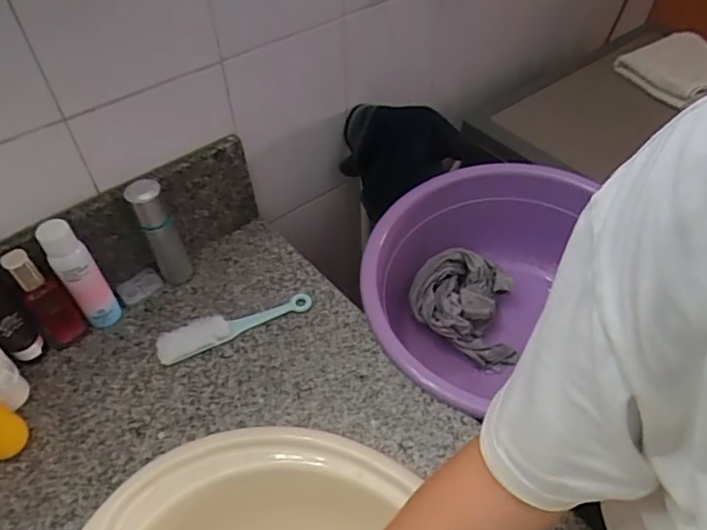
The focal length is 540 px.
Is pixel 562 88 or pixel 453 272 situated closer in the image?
pixel 453 272

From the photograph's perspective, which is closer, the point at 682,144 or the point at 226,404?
the point at 682,144

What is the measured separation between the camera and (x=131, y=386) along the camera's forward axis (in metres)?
0.672

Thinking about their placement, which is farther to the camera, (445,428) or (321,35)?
(321,35)

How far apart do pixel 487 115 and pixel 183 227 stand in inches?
26.33

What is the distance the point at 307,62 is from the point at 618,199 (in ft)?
2.050

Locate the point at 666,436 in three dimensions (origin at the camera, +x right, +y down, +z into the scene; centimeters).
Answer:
(17.8, 9.8, 30.5)

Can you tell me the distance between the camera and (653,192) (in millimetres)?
248

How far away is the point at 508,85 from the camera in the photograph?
1.084 meters

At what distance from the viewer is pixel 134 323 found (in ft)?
2.410

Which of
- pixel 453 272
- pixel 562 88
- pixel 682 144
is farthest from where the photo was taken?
pixel 562 88

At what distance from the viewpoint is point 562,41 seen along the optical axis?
1103mm

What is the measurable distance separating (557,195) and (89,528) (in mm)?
787

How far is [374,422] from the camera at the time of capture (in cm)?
63.3

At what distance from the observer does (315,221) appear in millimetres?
945

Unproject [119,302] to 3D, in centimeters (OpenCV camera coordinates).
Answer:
(-32.4, 5.2, 74.2)

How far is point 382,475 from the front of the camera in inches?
23.25

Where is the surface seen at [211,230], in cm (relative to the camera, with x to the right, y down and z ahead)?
(-21.4, -5.3, 80.9)

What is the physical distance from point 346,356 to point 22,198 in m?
0.452

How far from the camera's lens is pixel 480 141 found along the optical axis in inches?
37.65

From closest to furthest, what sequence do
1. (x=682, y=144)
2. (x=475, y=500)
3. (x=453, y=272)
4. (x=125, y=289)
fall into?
(x=682, y=144) → (x=475, y=500) → (x=125, y=289) → (x=453, y=272)

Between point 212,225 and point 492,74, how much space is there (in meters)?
0.617

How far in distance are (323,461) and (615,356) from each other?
15.62 inches
